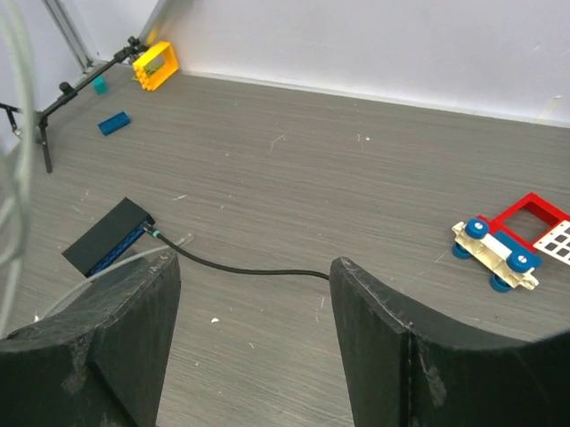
Operator: Which is the closer of the two, point (210, 19) or point (523, 248)?
Robot: point (523, 248)
Operator: Camera-wise, point (310, 64) or point (515, 334), which is closer?
Robot: point (515, 334)
Operator: Please tell me the depth of point (397, 369) as seen from the camera.
Robot: approx. 7.8 cm
Operator: If I'm looking through this camera, how far away is point (493, 145)?
Robot: approx. 68.3 cm
Operator: Is point (194, 126) less than 40 cm out from the lens? Write 1 for yes and 0 for no.
Robot: 0
